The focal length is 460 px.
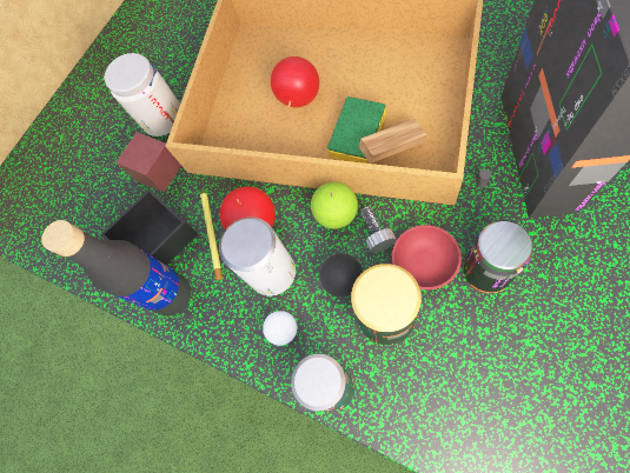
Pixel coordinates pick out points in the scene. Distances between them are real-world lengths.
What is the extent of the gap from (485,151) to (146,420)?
1.269 metres

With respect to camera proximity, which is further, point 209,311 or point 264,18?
point 264,18

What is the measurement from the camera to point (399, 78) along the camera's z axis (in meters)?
0.705

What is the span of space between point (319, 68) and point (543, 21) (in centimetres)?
34.5

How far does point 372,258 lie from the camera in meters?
0.611

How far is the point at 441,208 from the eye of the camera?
621mm

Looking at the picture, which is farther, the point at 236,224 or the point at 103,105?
the point at 103,105

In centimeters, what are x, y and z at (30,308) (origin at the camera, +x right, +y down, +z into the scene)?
(-98.1, 25.0, 159.9)

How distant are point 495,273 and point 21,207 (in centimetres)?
70.5

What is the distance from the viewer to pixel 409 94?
692 mm

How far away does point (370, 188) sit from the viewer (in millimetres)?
627

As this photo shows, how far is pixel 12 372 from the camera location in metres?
1.525

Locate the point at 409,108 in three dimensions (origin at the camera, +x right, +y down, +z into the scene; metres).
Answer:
(0.142, -0.192, 0.683)

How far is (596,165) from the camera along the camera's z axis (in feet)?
1.542

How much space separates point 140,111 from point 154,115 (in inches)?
0.86

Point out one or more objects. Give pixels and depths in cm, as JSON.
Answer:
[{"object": "tray", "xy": [152, 228], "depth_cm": 67.8}, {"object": "ball", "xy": [279, 327], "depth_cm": 55.5}, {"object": "can", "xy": [386, 302], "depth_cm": 47.7}, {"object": "bowl", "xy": [428, 255], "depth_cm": 59.6}]

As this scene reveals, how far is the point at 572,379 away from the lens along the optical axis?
20.50 inches

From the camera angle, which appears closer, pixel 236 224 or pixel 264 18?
pixel 236 224
